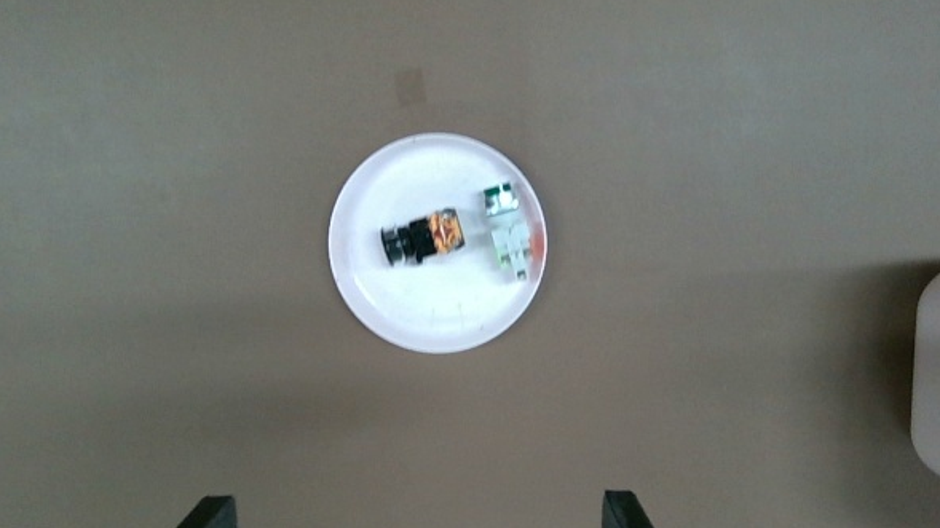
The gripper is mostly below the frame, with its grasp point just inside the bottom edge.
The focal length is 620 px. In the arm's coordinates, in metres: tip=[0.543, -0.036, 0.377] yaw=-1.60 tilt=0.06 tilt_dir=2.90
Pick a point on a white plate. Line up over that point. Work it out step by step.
White plate: at (446, 305)
Going straight down, the gripper lands at: (457, 278)
Error right in the picture ~ -0.010 m
Error up in the picture ~ -0.024 m
Picture right, in the arm's axes = (cos(yaw), sin(yaw)) = (cos(-1.60), sin(-1.60)) = (-0.029, -1.000)
Picture up, in the arm's axes = (-sin(yaw), cos(yaw)) = (1.000, -0.029)
Move = error right * picture right + error up * picture up = -0.010 * (-0.029, -1.000) + (-0.024) * (1.000, -0.029) = (-0.024, 0.011) m
New position = tip + move = (0.543, -0.036) + (-0.024, 0.011) = (0.519, -0.025) m
Length of the move = sqrt((-0.024)**2 + 0.011**2) = 0.026 m
Lined up before moving (within 0.02 m)? 0.026 >= 0.02, so no
